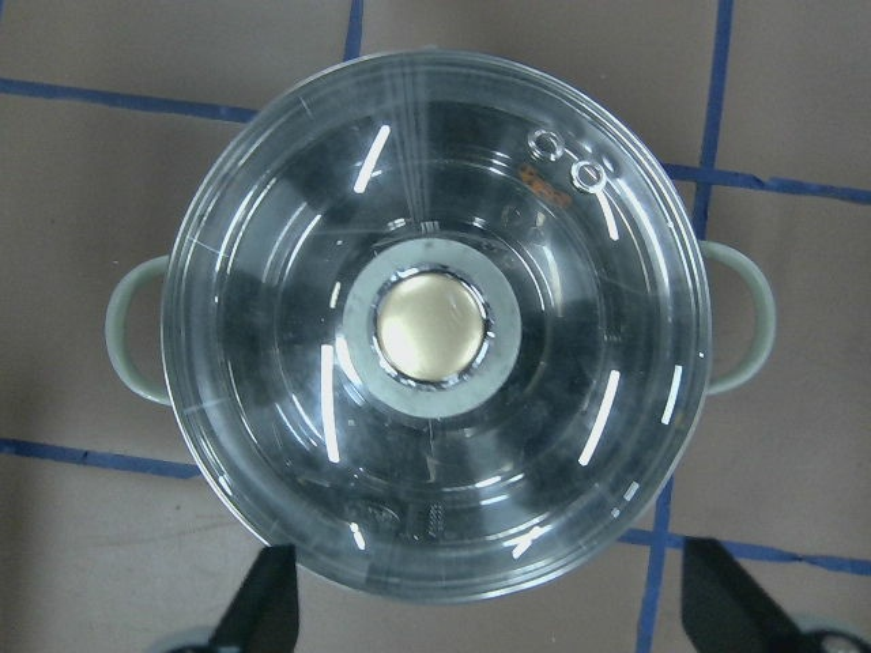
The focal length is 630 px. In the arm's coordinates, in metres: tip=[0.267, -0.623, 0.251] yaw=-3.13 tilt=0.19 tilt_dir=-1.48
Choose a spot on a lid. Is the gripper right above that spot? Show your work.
Lid: at (437, 329)
Where the gripper would land: (465, 444)
Error right in the picture ≈ -0.011 m
Error up in the picture ≈ 0.061 m
Picture right, in the arm's axes = (cos(yaw), sin(yaw)) = (cos(-3.13), sin(-3.13)) = (-1.000, -0.012)
Picture up, in the arm's axes = (-sin(yaw), cos(yaw)) = (0.012, -1.000)
Move = error right × picture right + error up × picture up = -0.011 × (-1.000, -0.012) + 0.061 × (0.012, -1.000) = (0.012, -0.061) m
Target = tip + move = (0.267, -0.623) + (0.012, -0.061) = (0.279, -0.684) m
Length of the move = √(0.012² + (-0.061)²) = 0.062 m
Lined up (within 0.02 m)? 0.062 ≥ 0.02, so no
